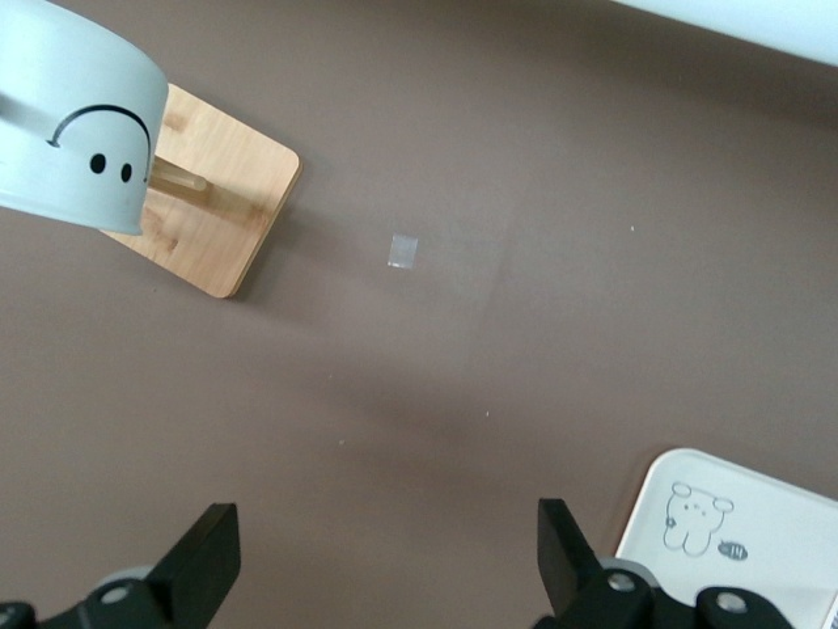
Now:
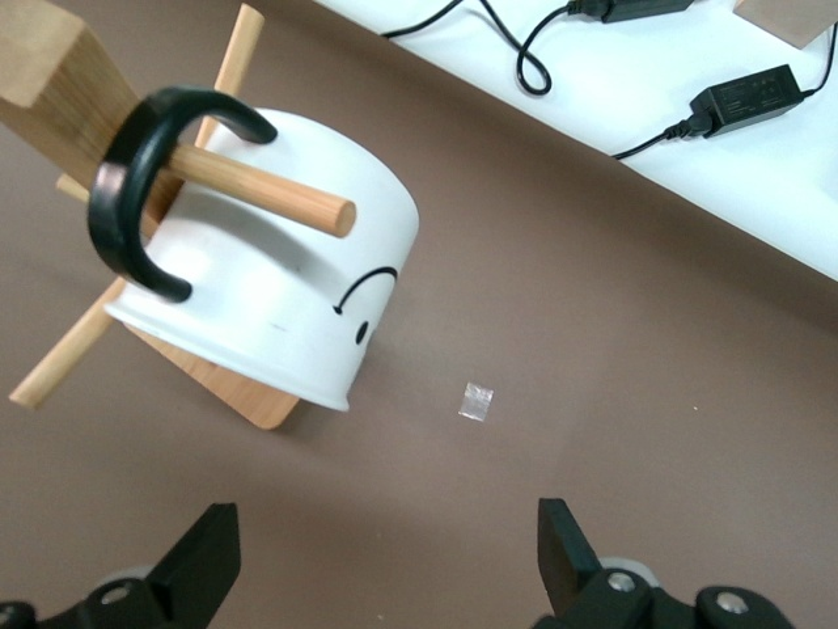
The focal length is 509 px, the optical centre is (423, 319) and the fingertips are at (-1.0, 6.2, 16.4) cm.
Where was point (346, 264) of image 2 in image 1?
[47, 104]
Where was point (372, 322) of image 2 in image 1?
[113, 156]
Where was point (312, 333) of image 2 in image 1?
[31, 163]
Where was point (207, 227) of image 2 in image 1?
out of view
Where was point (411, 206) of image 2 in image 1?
[122, 47]
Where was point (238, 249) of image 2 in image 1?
out of view
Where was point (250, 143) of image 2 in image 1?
out of view
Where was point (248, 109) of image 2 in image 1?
out of view
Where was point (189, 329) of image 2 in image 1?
out of view
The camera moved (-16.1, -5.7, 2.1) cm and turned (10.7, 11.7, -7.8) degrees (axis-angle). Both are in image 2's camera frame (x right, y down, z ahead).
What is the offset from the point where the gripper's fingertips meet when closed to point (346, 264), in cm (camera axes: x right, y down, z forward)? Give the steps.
In image 1: (47, 104)
Lens distortion: small
Corrected for the turn = (47, 104) rotated by (-10.7, -11.7, 7.8) degrees = (-72, 120)
Disparity in x = -72 - 346 = -418 px
Pixels from centre = -72 - 423 = -495 px
Depth = (focal length × move right - pixels from centre × move ahead) / disparity = (509 × (-16.1) - (-495) × 2.1) / (-418) = (-8194.9 - (-1039.5)) / (-418) = -7155.4 / (-418) = 17.1 cm
Right of the camera = (x - centre x) × depth / focal length = (346 - 423) × 17.1 / 509 = -2.6 cm
Down from the camera = (y - centre y) × depth / focal length = (264 - 319) × 17.1 / 509 = -1.8 cm
From the fingertips = (right, down, depth) - fingertips = (-2.6, -1.8, 17.1) - (-1.0, 6.2, 16.4) = (-1.6, -8.0, 0.7) cm
Would the fingertips close on that exact spot? no
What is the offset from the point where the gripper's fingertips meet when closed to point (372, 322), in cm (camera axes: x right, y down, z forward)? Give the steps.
In image 1: (113, 156)
Lens distortion: small
Corrected for the turn = (113, 156) rotated by (-10.7, -11.7, 7.8) degrees = (-6, 188)
Disparity in x = -6 - 372 = -378 px
Pixels from centre = -6 - 423 = -429 px
Depth = (focal length × move right - pixels from centre × move ahead) / disparity = (509 × (-16.1) - (-429) × 2.1) / (-378) = (-8194.9 - (-900.9)) / (-378) = -7294 / (-378) = 19.3 cm
Right of the camera = (x - centre x) × depth / focal length = (372 - 423) × 19.3 / 509 = -1.9 cm
Down from the camera = (y - centre y) × depth / focal length = (322 - 319) × 19.3 / 509 = 0.1 cm
From the fingertips = (right, down, depth) - fingertips = (-1.9, 0.1, 19.3) - (-1.0, 6.2, 16.4) = (-0.9, -6.1, 2.9) cm
Would the fingertips close on that exact spot? no
